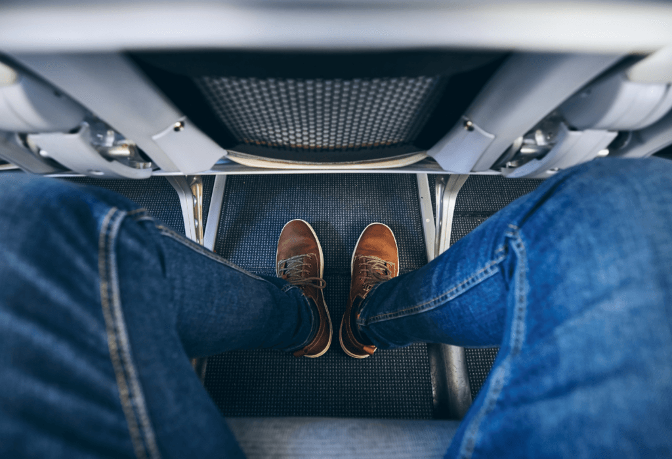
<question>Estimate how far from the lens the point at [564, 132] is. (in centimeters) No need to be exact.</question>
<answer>Approximately 49 centimeters</answer>
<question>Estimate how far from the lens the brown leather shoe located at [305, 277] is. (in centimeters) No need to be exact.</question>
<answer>Approximately 83 centimeters</answer>
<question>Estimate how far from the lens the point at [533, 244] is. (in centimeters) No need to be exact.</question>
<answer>Approximately 41 centimeters</answer>
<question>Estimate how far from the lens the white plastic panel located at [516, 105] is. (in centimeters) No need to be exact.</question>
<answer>Approximately 41 centimeters</answer>
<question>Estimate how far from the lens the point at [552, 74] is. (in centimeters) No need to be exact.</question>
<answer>Approximately 38 centimeters</answer>
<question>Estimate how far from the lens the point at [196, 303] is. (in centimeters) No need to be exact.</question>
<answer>Approximately 46 centimeters</answer>
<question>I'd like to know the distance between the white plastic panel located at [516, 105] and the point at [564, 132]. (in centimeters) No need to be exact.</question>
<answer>Approximately 12 centimeters</answer>
